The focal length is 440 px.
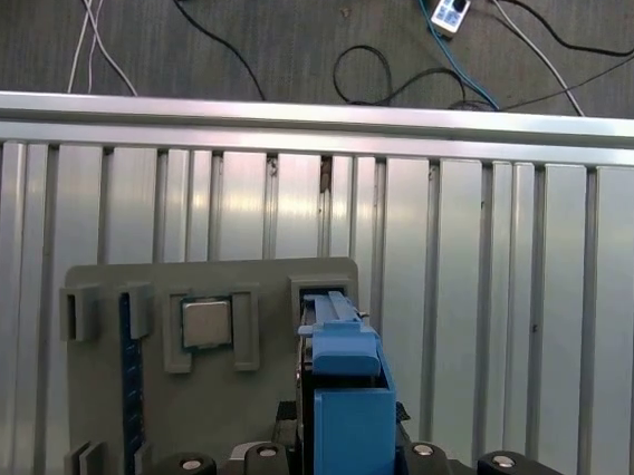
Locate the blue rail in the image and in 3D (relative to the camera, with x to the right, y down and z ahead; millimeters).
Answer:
(345, 352), at (8, 31, 118)

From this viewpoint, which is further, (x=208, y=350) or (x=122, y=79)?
(x=122, y=79)

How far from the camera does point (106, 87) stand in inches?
46.14

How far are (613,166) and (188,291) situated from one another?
0.326 meters

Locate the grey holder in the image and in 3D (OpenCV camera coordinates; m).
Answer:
(234, 286), at (-0.057, 0.034, 0.305)

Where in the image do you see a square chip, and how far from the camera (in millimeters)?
(205,323), 299 millimeters

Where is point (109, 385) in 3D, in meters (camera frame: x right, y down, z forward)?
(-0.146, 0.104, 0.304)

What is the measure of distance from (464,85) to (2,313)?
3.909 ft

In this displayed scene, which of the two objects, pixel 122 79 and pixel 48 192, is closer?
pixel 48 192

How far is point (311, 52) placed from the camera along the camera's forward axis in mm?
1195

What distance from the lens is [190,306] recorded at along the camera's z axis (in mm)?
297

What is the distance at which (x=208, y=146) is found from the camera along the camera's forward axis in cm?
32.4

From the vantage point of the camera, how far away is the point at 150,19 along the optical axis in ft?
3.884

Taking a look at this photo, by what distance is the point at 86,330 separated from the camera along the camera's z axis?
0.288 m

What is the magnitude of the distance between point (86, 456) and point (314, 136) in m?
0.269

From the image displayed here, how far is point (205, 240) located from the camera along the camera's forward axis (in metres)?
0.321

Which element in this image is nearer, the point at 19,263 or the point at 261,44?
the point at 19,263

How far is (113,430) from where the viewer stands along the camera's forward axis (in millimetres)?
302

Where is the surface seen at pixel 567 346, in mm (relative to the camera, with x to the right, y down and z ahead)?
(187, 81, 328)

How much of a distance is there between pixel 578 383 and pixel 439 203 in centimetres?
17.0
